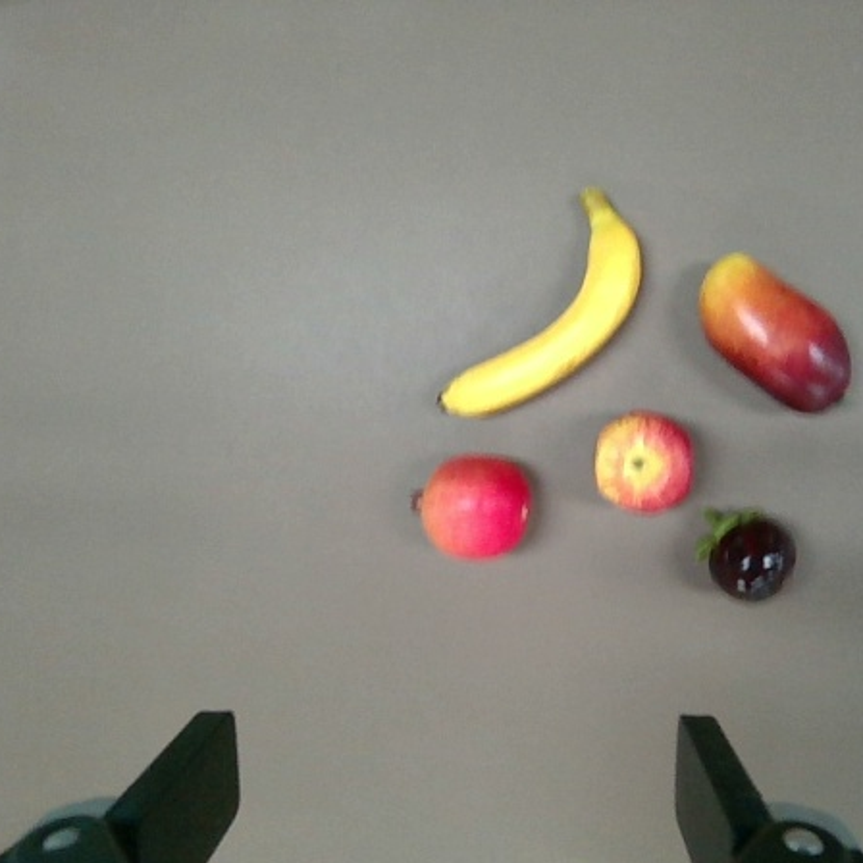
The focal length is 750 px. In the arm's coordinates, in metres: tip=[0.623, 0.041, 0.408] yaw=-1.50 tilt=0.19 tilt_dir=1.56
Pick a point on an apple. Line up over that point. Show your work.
Apple: pixel (644, 451)
Where the gripper would land: (593, 511)
Gap right in the picture ≈ 0.039 m
Gap up in the picture ≈ 0.048 m
Picture right, in the arm's axes = (cos(yaw), sin(yaw)) = (cos(-1.50), sin(-1.50)) = (0.071, -0.997)
Picture up, in the arm's axes = (-sin(yaw), cos(yaw)) = (0.997, 0.071)
Move = gap right · picture right + gap up · picture up = 0.039 · (0.071, -0.997) + 0.048 · (0.997, 0.071) = (0.051, -0.035) m
Target = tip + move = (0.623, 0.041) + (0.051, -0.035) = (0.674, 0.006) m
Distance to move = √(0.051² + (-0.035)²) = 0.062 m
Lined up already (within 0.02 m)? 0.062 ≥ 0.02, so no
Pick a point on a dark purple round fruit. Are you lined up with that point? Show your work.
Dark purple round fruit: pixel (748, 549)
Where the gripper would land: (593, 511)
Gap right in the picture ≈ 0.107 m
Gap up in the picture ≈ -0.020 m
Picture right, in the arm's axes = (cos(yaw), sin(yaw)) = (cos(-1.50), sin(-1.50)) = (0.071, -0.997)
Picture up, in the arm's axes = (-sin(yaw), cos(yaw)) = (0.997, 0.071)
Move = gap right · picture right + gap up · picture up = 0.107 · (0.071, -0.997) + (-0.020) · (0.997, 0.071) = (-0.012, -0.108) m
Target = tip + move = (0.623, 0.041) + (-0.012, -0.108) = (0.611, -0.067) m
Distance to move = √((-0.012)² + (-0.108)²) = 0.109 m
Lined up (within 0.02 m)? 0.109 ≥ 0.02, so no
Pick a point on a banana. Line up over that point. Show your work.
Banana: pixel (499, 384)
Where the gripper would land: (593, 511)
Gap right in the picture ≈ -0.063 m
Gap up in the picture ≈ 0.097 m
Picture right, in the arm's axes = (cos(yaw), sin(yaw)) = (cos(-1.50), sin(-1.50)) = (0.071, -0.997)
Picture up, in the arm's axes = (-sin(yaw), cos(yaw)) = (0.997, 0.071)
Move = gap right · picture right + gap up · picture up = -0.063 · (0.071, -0.997) + 0.097 · (0.997, 0.071) = (0.092, 0.070) m
Target = tip + move = (0.623, 0.041) + (0.092, 0.070) = (0.715, 0.111) m
Distance to move = √(0.092² + 0.070²) = 0.116 m
Lined up already (within 0.02 m)? 0.116 ≥ 0.02, so no
